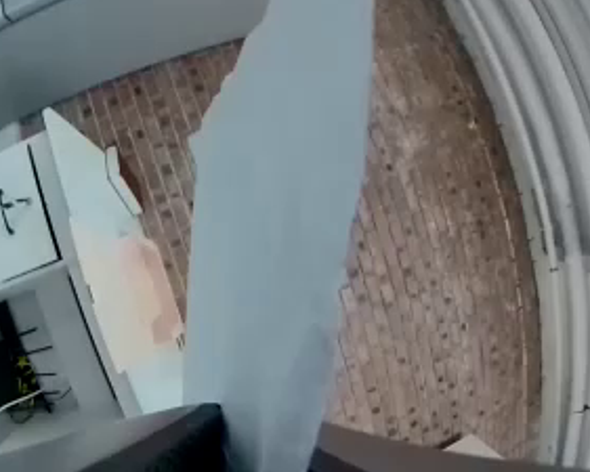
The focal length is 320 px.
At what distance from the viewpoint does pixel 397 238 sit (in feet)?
4.957

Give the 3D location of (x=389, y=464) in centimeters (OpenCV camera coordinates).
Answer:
(2.5, 5.4, 6.7)

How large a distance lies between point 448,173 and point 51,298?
6.112 ft

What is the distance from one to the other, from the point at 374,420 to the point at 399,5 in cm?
218.3

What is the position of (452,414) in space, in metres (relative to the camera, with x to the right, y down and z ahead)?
(0.926, 0.976, 1.627)

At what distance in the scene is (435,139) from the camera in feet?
5.192

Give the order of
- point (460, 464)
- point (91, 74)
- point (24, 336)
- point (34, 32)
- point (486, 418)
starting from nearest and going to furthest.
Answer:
1. point (460, 464)
2. point (34, 32)
3. point (24, 336)
4. point (91, 74)
5. point (486, 418)

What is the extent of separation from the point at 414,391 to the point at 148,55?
201.3 centimetres

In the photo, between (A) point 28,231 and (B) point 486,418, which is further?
(B) point 486,418

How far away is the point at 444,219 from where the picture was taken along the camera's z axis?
1.584m

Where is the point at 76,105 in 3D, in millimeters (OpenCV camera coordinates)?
(-929, -599, 1134)

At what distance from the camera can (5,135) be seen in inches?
38.41

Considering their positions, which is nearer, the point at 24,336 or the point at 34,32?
the point at 34,32

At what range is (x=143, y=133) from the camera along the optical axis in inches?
47.67

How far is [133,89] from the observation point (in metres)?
1.191

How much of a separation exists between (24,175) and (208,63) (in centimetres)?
96.0

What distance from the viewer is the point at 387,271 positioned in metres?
1.496

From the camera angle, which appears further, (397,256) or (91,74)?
(397,256)

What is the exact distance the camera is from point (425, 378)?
1.561m

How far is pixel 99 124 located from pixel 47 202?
0.764 m

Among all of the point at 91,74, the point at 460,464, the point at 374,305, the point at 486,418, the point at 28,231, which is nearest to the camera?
the point at 460,464

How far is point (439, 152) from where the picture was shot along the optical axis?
1587 mm

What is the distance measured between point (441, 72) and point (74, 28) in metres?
1.720
